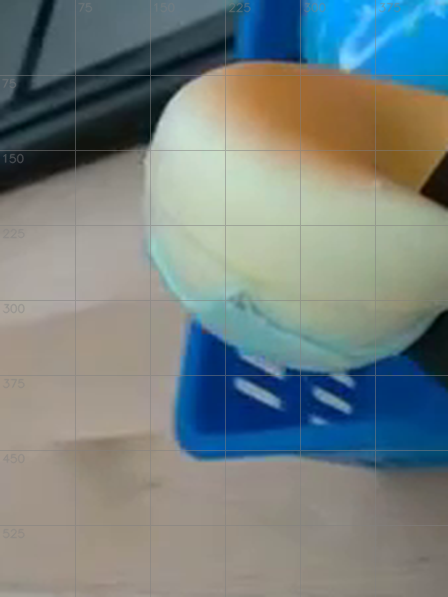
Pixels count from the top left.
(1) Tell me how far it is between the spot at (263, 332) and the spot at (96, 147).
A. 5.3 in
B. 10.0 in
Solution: B. 10.0 in
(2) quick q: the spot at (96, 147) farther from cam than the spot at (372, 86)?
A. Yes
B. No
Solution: A. Yes
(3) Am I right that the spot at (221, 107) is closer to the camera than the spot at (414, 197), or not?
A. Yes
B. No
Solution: B. No
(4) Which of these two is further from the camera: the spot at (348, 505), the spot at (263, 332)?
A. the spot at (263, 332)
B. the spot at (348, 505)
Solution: B. the spot at (348, 505)
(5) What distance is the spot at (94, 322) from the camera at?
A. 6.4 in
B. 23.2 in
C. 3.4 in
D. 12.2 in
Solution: D. 12.2 in
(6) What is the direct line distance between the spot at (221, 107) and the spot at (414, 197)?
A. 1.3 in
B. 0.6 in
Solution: A. 1.3 in
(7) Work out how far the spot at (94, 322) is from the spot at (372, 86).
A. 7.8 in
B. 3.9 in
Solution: A. 7.8 in
